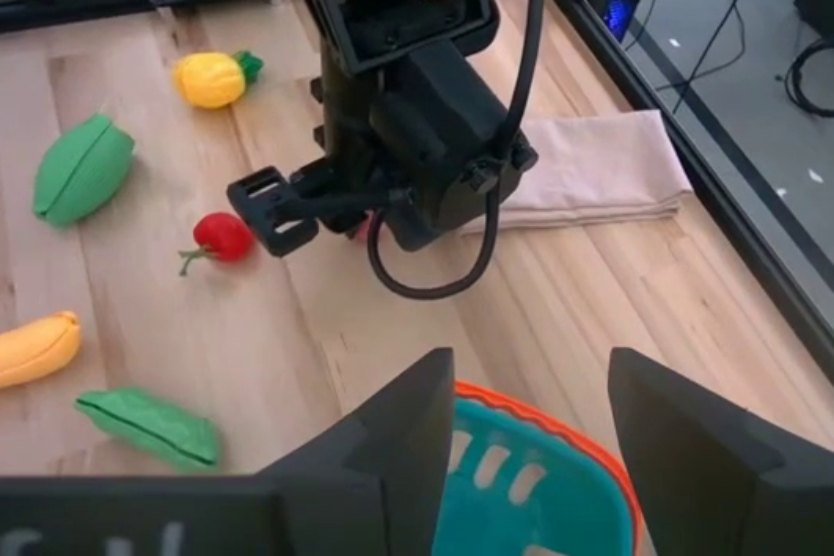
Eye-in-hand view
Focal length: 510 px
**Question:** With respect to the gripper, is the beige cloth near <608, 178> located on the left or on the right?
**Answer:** right

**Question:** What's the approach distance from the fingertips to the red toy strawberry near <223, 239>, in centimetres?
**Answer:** 27.5

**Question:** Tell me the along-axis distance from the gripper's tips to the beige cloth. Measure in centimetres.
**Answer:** 39.5

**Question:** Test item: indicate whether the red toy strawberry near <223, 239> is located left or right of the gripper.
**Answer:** left

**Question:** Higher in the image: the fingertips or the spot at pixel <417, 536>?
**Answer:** the fingertips

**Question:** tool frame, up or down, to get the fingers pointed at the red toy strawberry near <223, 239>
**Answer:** down

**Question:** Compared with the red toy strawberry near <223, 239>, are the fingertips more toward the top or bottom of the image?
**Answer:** bottom

